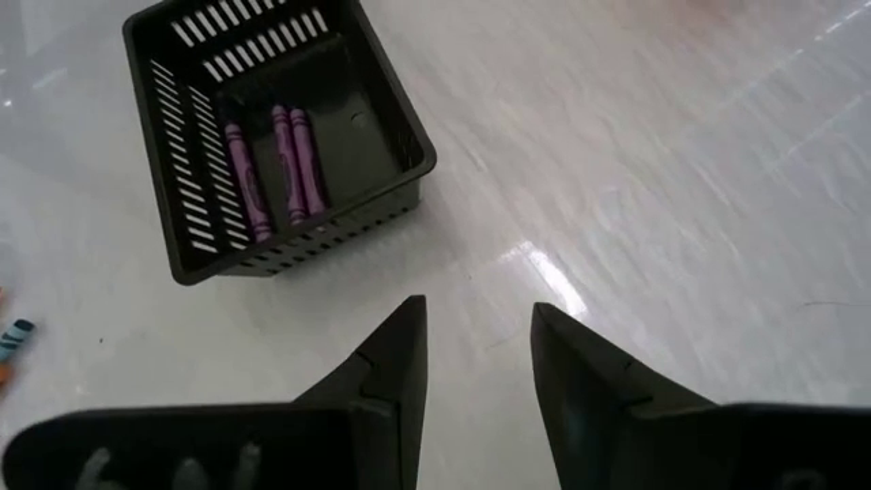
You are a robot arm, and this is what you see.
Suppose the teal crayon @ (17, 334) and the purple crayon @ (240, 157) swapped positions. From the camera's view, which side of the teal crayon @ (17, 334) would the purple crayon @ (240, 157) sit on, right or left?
Left.

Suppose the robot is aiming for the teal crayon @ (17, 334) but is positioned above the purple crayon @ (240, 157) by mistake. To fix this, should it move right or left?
Left.

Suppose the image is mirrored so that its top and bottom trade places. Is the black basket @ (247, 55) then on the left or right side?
Left.

